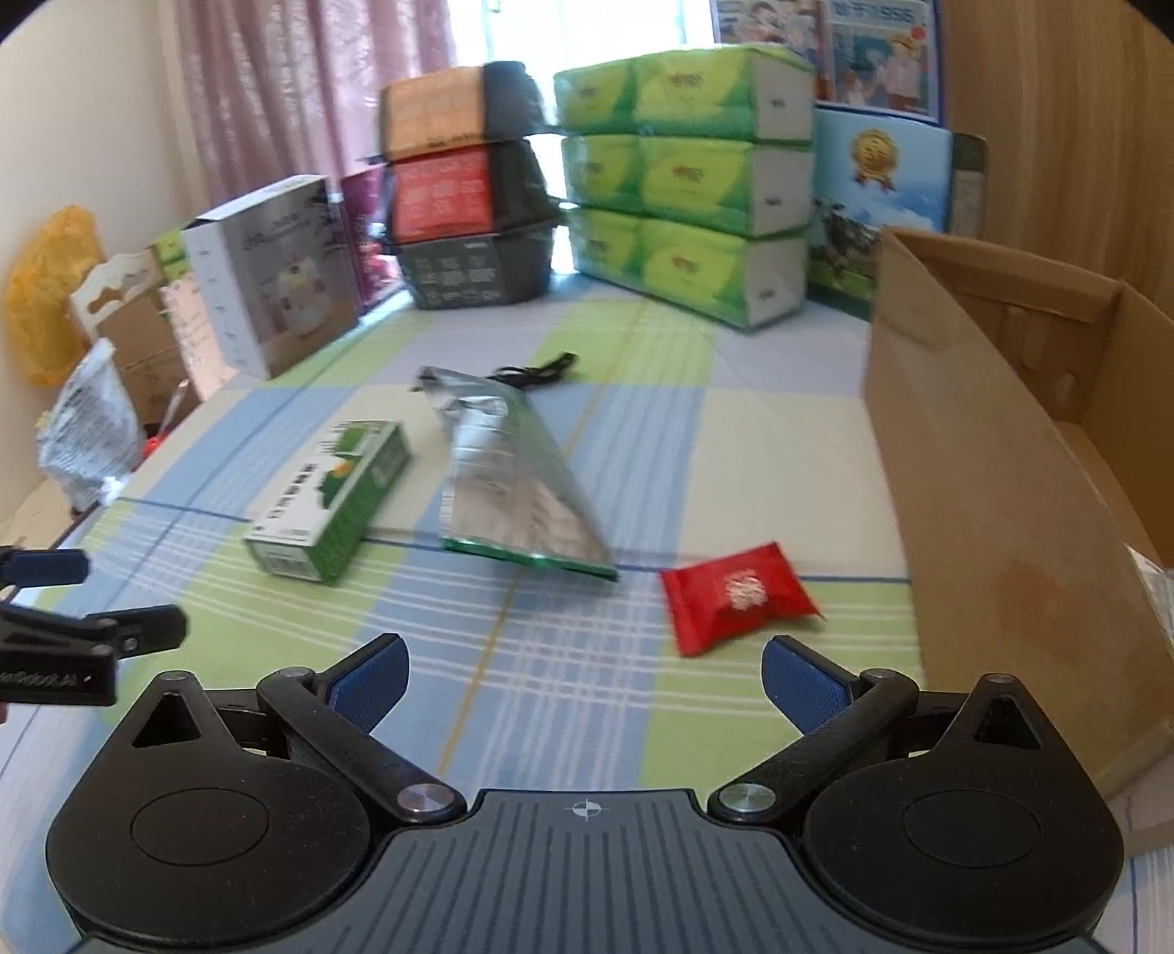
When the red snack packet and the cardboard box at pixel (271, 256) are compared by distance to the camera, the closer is the red snack packet.
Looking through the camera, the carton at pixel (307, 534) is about 26 centimeters away.
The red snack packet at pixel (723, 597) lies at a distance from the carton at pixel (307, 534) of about 21 centimeters.
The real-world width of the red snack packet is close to 3 centimeters.
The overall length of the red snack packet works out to 6 centimeters.
